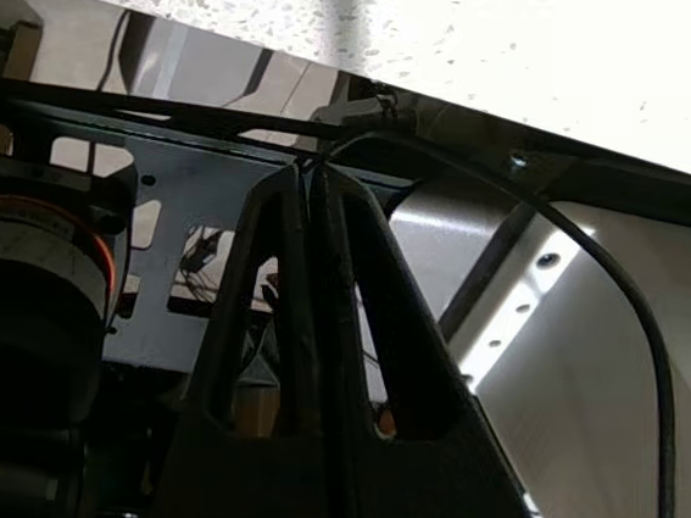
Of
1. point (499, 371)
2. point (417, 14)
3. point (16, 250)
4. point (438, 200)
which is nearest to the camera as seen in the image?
point (417, 14)

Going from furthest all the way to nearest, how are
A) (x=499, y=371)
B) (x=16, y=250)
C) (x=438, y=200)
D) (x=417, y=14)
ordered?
(x=499, y=371) > (x=438, y=200) > (x=16, y=250) > (x=417, y=14)

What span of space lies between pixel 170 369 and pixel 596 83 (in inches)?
10.18

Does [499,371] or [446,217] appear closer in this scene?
[446,217]

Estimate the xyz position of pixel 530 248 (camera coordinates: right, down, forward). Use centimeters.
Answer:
(8.4, -0.5, 38.3)

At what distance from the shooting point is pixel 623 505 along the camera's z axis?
0.340m

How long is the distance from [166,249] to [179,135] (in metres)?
0.063

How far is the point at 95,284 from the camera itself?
1.021 ft

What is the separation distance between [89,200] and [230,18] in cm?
13.0

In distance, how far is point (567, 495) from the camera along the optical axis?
14.60 inches

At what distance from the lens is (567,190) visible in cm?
38.4

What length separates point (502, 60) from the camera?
9.29 inches

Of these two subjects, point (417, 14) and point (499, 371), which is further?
point (499, 371)

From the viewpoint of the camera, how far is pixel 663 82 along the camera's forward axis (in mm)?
250

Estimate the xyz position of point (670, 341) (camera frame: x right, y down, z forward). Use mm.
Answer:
(129, 33, 340)

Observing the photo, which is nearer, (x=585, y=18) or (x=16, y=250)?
(x=585, y=18)

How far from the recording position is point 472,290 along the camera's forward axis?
392 mm

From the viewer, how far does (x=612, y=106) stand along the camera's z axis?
0.256 metres

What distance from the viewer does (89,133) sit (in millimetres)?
310

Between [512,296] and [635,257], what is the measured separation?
59 mm

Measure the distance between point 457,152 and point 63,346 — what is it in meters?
0.181

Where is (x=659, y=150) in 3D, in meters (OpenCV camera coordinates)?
(0.102, -0.036, 0.275)

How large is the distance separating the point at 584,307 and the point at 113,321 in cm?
22.4
